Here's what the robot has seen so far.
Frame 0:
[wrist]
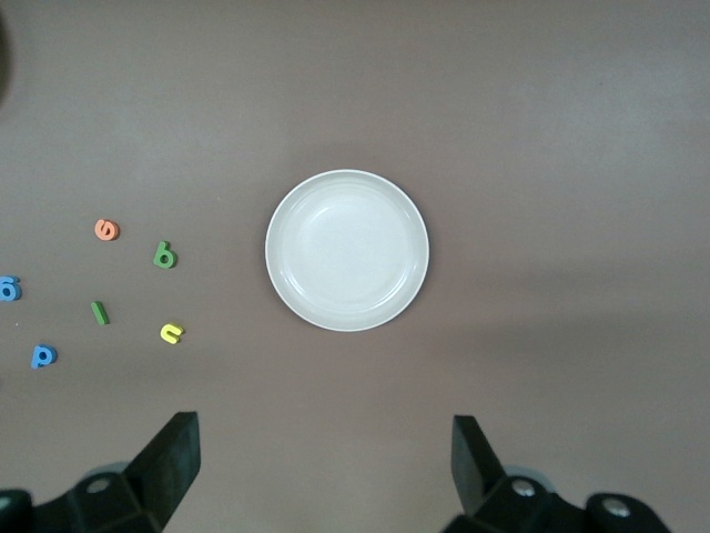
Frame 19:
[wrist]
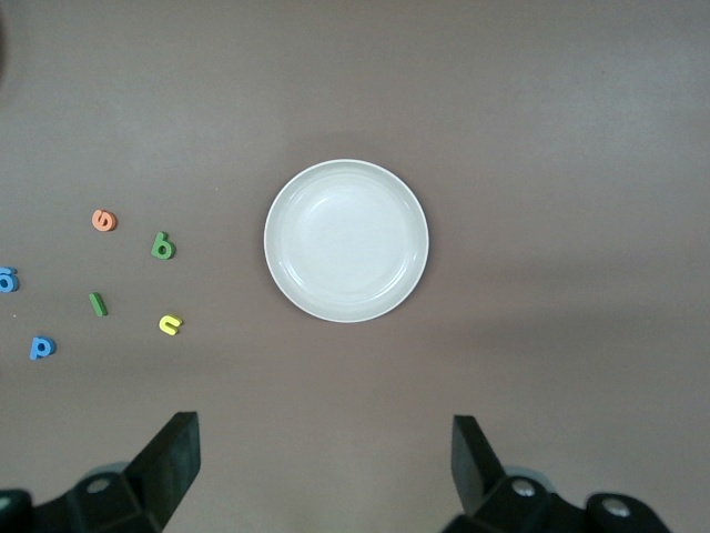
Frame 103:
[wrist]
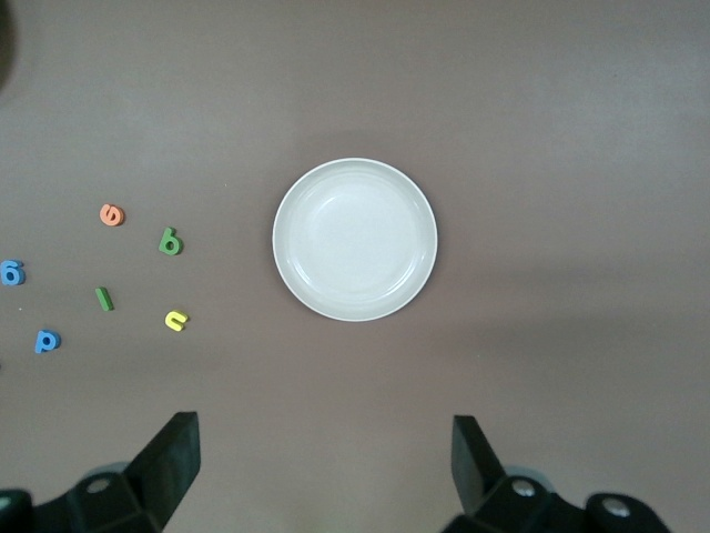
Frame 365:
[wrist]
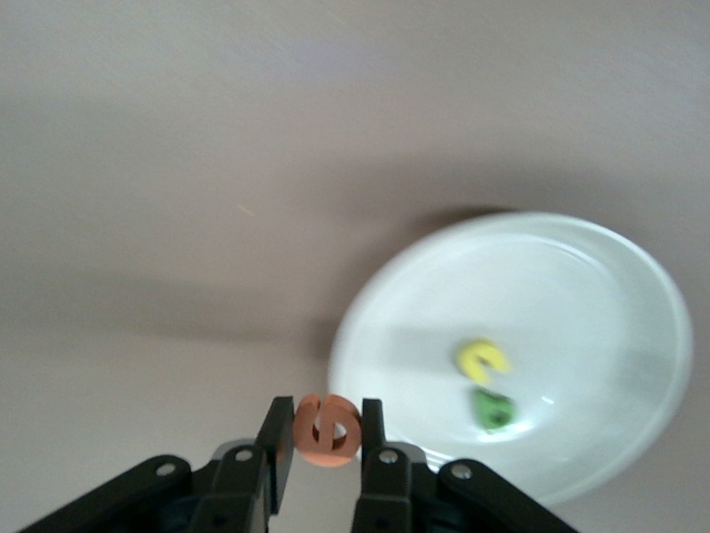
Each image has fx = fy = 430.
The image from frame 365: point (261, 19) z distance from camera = 200 millimetres
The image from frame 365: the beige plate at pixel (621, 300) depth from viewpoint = 240 millimetres
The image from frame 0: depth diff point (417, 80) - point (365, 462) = -86 millimetres
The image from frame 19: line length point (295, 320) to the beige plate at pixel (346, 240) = 126 millimetres
